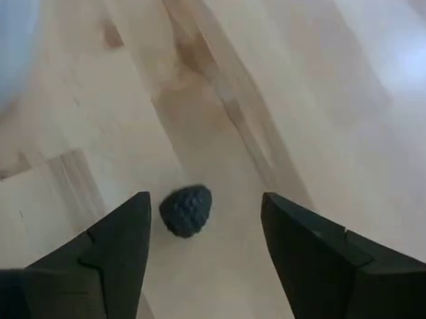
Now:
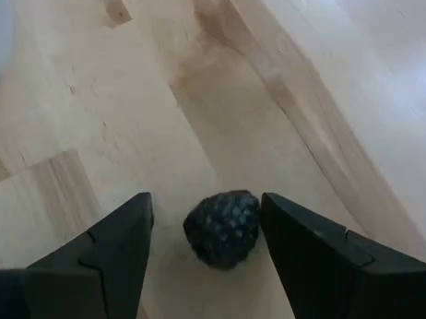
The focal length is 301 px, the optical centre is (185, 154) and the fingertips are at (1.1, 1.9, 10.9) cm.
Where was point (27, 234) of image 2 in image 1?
[46, 212]
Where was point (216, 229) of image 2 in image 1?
[181, 212]
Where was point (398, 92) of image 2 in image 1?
[318, 116]
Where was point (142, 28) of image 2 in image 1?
[132, 53]
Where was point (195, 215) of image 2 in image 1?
[166, 202]
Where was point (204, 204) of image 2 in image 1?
[173, 195]
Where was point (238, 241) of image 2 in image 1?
[195, 220]
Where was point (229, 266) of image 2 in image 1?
[188, 236]
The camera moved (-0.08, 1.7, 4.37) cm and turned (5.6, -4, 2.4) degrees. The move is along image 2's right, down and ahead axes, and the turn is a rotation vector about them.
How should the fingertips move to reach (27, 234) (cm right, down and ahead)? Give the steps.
Match in image 1: (46, 212)
Lens distortion: small
With the camera's turn undone = (46, 212) rotated by (-5.6, 4, -2.4) degrees = (71, 246)
Shift in x = 71 - 27 = 44 px
Pixels from centre = 71 - 185 = -114 px
Depth = (focal length * move right - pixels from centre * move ahead) / shift = (301 * (-0.08) - (-114) * 4.37) / 44 = (-24.08 - (-498.18)) / 44 = 474.1 / 44 = 10.8 cm
Right of the camera = (x - centre x) * depth / focal length = (27 - 185) * 10.8 / 301 = -5.7 cm
Down from the camera = (y - centre y) * depth / focal length = (234 - 154) * 10.8 / 301 = 2.9 cm
Offset = (right, down, depth) - fingertips = (-5.7, 2.9, 10.8) - (1.1, 1.9, 10.9) = (-6.8, 1.0, -0.1) cm
Would the fingertips close on that exact spot? no
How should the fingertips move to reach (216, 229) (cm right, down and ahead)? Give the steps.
Match in image 1: (181, 212)
Lens distortion: small
With the camera's turn undone = (181, 212) rotated by (-5.6, 4, -2.4) degrees = (205, 243)
Shift in y = 243 - 229 = 14 px
Pixels from centre = 243 - 154 = 89 px
Depth = (focal length * move down - pixels from centre * move ahead) / shift = (301 * 1.7 - 89 * 4.37) / 14 = (511.7 - 388.93) / 14 = 122.77 / 14 = 8.8 cm
Right of the camera = (x - centre x) * depth / focal length = (216 - 185) * 8.8 / 301 = 0.9 cm
Down from the camera = (y - centre y) * depth / focal length = (229 - 154) * 8.8 / 301 = 2.2 cm
Offset = (right, down, depth) - fingertips = (0.9, 2.2, 8.8) - (1.1, 1.9, 10.9) = (-0.2, 0.3, -2.1) cm
Would the fingertips close on that exact spot? yes
